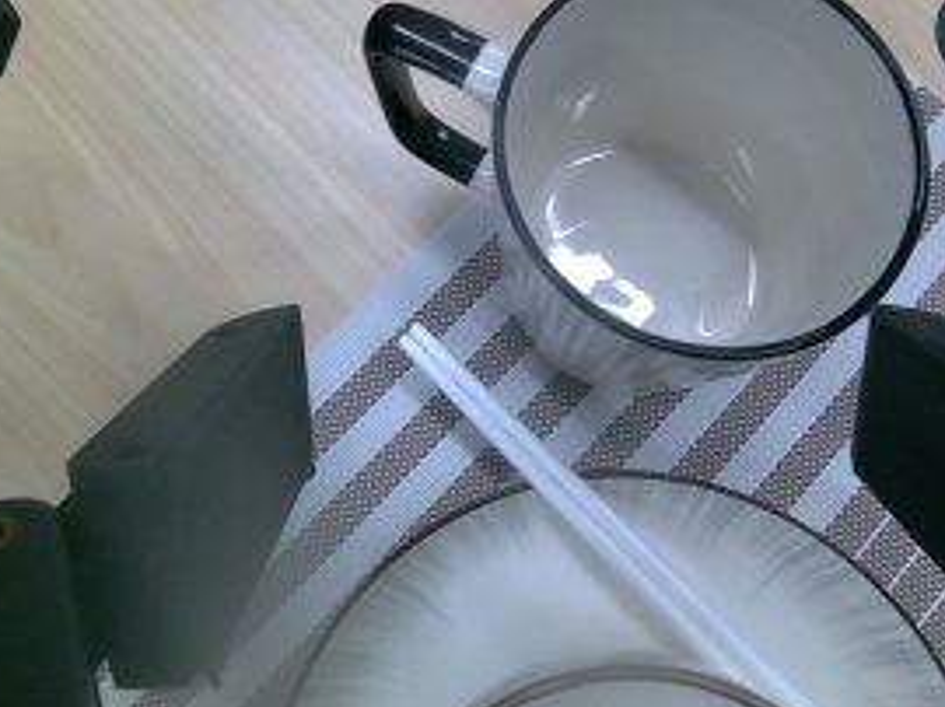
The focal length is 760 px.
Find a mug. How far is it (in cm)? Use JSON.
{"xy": [701, 169], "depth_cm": 24.7}
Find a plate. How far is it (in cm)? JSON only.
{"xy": [488, 610], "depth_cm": 21.5}
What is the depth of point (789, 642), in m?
0.213
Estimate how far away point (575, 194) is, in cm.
24.8
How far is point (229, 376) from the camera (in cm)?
7.6
